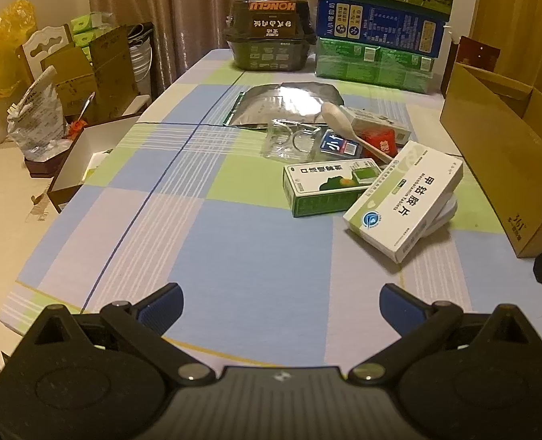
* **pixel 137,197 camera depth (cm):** 29.1
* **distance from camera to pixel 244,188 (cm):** 31.1
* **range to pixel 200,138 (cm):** 37.7
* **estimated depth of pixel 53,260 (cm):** 22.6
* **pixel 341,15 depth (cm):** 48.9
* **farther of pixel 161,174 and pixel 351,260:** pixel 161,174
